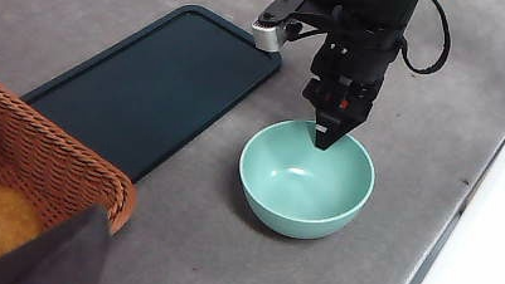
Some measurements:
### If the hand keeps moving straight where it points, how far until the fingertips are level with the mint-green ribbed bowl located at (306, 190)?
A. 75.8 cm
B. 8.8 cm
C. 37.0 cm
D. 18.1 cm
C

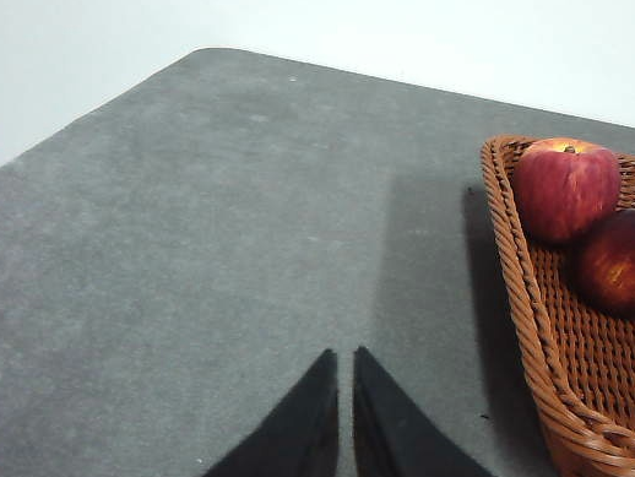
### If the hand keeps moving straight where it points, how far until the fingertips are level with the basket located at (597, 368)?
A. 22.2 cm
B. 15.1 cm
B

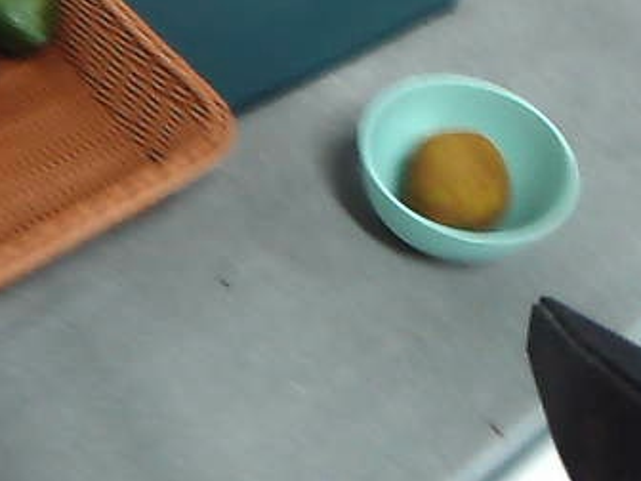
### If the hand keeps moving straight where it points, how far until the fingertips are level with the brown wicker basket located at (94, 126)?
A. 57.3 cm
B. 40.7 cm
B

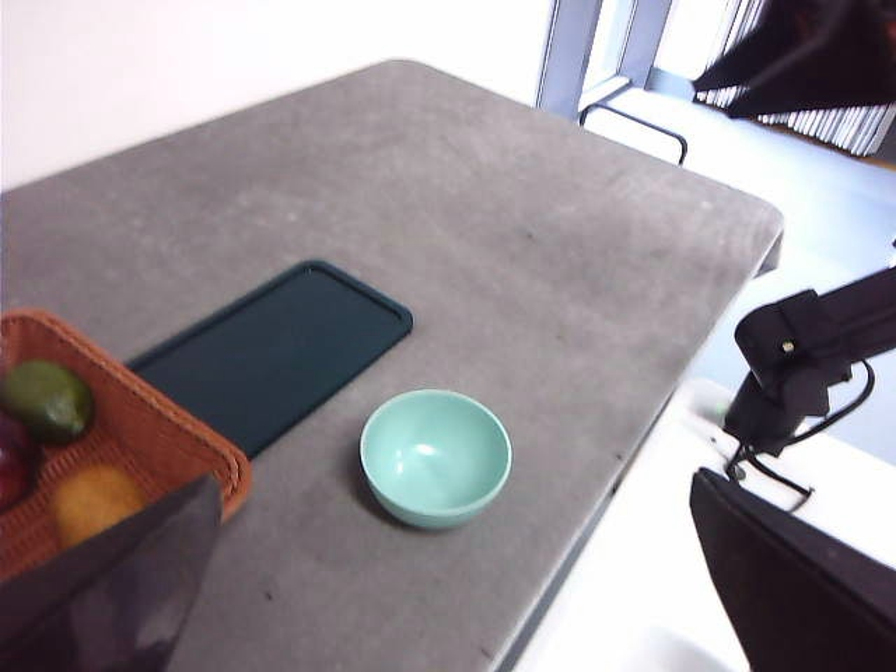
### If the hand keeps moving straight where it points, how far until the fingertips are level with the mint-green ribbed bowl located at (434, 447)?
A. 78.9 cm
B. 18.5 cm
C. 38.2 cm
C

